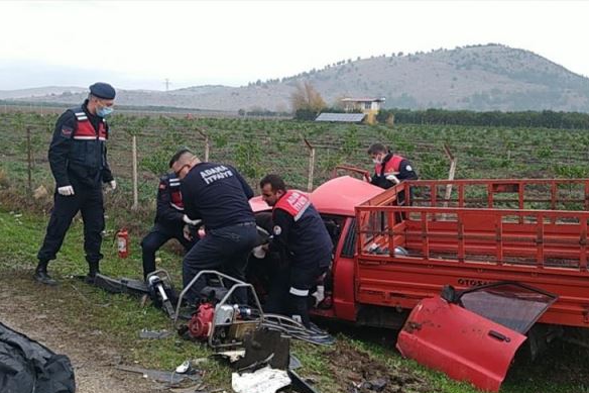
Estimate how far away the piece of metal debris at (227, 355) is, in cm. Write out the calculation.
Edges: (213, 354), (245, 351)
Real size ≈ 23.8 cm
Apparent size = √((245 - 213)² + (354 - 351)²) = 32 px
Focal length ≈ 680 px
Distance from the camera = focal length × real size / apparent size = 680 × 23.8 / 32 = 505.8 cm
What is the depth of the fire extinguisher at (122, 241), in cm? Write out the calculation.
Edges: (122, 228), (122, 258)
Real size ≈ 37.6 cm
Apparent size = 258 - 228 = 30 px
Distance from the camera = focal length × real size / apparent size = 680 × 37.6 / 30 = 852.3 cm
